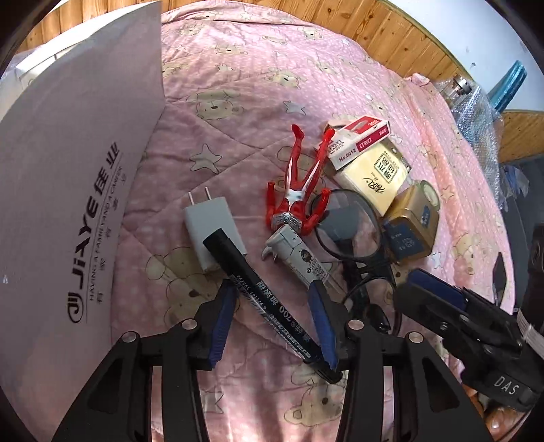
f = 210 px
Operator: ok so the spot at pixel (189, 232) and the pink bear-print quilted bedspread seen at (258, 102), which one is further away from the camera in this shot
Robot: Looks like the pink bear-print quilted bedspread seen at (258, 102).
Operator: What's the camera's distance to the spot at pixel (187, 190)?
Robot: 14.9 centimeters from the camera.
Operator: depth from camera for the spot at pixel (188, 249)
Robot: Close to 13.4 centimeters.
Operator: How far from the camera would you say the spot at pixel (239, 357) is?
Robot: It's roughly 11.8 centimeters from the lens.
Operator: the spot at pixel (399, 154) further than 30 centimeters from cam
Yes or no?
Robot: no
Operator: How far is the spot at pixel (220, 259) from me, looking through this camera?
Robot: It's 11.1 centimeters away.
